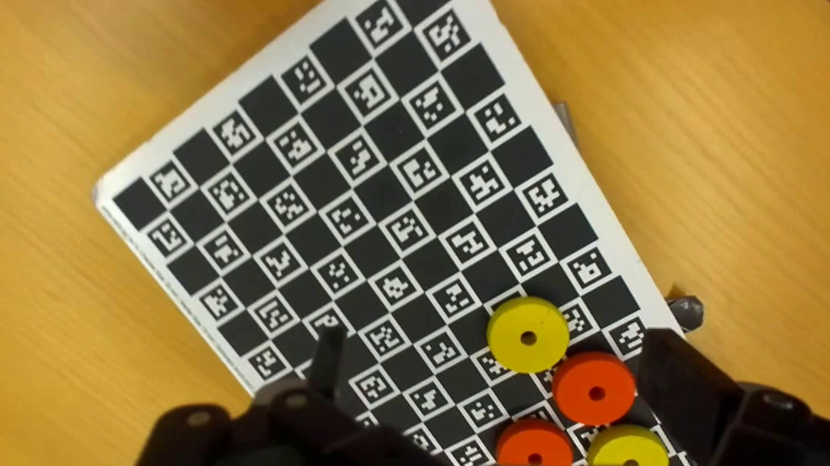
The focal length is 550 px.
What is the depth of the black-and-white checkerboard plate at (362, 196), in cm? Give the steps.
Real size ≈ 19.8 cm
Opposite edges: (252, 392), (569, 140)
Apparent size = √((569 − 252)² + (392 − 140)²) = 405 px
Depth = focal length × real size ÷ apparent size = 550 × 19.8 ÷ 405 = 26.9 cm
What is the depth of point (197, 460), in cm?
9.5
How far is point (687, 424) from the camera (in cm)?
13.4
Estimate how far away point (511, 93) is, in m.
0.229
